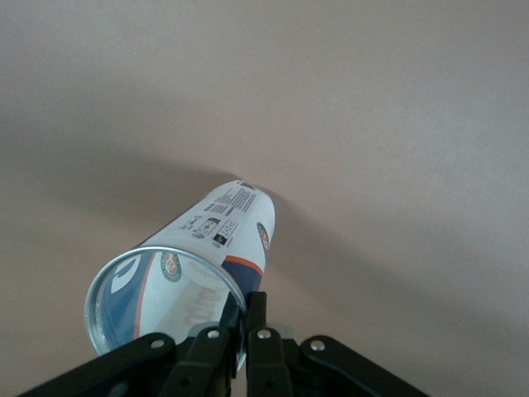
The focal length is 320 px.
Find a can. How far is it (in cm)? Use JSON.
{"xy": [195, 272], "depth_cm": 21.0}
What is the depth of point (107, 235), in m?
0.371
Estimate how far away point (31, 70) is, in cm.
32.9
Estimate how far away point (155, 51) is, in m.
0.320
